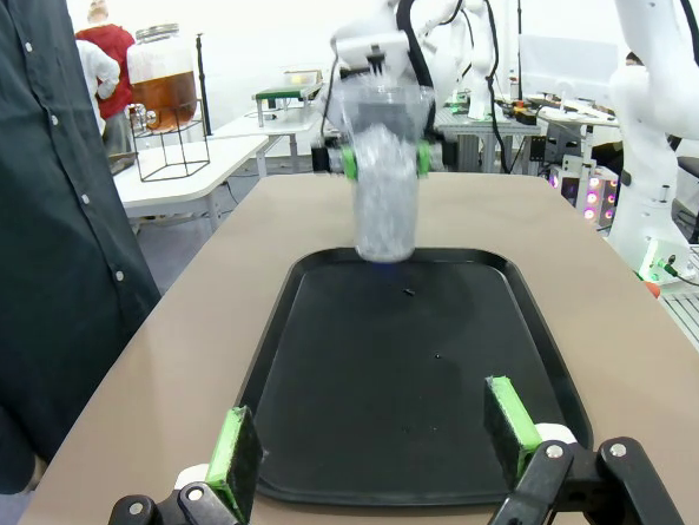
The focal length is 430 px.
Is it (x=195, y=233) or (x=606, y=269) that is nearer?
(x=606, y=269)

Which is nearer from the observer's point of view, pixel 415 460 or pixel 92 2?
pixel 415 460

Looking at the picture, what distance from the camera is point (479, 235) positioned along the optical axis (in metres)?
0.582

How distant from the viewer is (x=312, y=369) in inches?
14.28

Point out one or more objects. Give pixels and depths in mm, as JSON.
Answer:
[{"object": "drink", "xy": [166, 97], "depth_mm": 866}, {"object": "tray", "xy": [542, 359], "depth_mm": 351}]

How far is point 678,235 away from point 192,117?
3.625ft

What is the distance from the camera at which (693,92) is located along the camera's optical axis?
1.522 feet

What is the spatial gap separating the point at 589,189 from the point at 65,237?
8.947ft

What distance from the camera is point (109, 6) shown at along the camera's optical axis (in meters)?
2.207

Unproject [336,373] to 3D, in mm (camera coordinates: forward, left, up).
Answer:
(357, 11, -95)

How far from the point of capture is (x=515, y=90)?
8.408 feet

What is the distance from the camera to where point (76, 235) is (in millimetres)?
398

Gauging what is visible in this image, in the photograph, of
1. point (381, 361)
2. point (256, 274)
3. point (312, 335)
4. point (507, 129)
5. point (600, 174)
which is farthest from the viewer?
point (600, 174)

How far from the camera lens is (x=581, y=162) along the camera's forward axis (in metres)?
2.296

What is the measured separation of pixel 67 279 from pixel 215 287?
0.176 m

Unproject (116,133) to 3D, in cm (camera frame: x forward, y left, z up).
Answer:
(245.2, 154.2, 85.4)

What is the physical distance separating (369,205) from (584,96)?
2.290 metres

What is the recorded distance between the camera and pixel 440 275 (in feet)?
1.600
